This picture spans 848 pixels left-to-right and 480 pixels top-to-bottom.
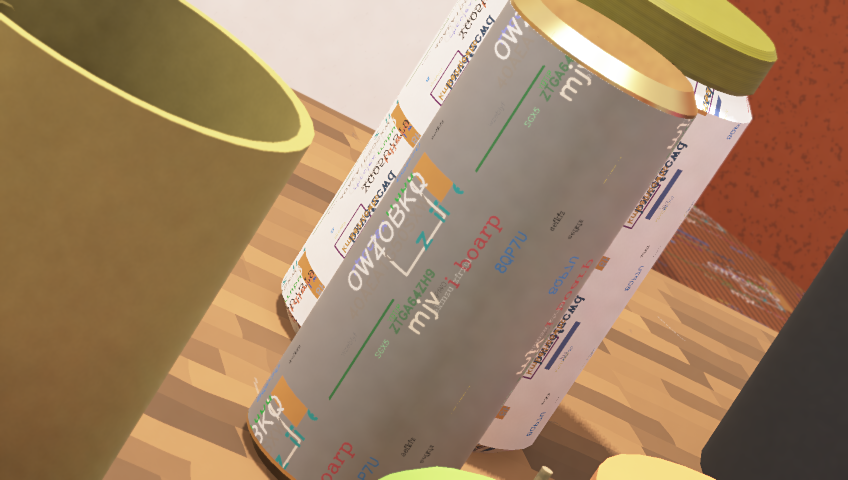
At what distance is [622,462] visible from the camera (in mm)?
626

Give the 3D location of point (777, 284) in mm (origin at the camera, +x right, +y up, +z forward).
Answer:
(576, -73, 4146)

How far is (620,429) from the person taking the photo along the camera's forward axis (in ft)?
2.679

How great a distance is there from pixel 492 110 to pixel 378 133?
0.412 ft

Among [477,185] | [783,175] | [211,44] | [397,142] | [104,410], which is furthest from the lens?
[783,175]

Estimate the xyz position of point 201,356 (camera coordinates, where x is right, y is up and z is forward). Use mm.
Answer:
(-59, -31, 669)

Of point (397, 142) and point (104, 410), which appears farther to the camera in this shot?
point (397, 142)

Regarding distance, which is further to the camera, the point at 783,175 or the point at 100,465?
the point at 783,175

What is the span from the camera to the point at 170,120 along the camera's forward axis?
17.33 inches

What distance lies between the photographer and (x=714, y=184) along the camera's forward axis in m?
4.299

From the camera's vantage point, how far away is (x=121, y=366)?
18.37 inches

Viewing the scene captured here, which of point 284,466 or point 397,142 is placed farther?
point 397,142

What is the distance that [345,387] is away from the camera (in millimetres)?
613

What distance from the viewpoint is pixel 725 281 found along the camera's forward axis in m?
3.960

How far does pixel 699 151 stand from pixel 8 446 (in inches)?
11.03

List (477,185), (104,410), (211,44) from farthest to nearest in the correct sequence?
(477,185)
(211,44)
(104,410)

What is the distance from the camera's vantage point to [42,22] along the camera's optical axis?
514mm

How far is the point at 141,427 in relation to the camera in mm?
608

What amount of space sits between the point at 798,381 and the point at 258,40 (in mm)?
1435

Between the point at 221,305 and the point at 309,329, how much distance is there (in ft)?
0.294

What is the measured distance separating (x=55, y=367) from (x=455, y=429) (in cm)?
17.9

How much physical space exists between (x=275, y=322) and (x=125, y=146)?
0.939 ft

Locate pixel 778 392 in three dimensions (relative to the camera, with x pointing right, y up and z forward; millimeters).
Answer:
(112, -48, 801)
